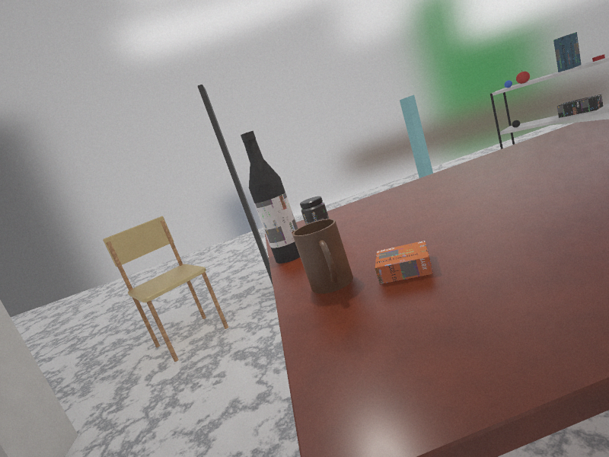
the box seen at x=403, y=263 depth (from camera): 22 inches
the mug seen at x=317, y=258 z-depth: 23 inches
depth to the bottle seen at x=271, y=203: 32 inches
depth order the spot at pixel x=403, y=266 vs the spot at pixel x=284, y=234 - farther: the spot at pixel x=284, y=234
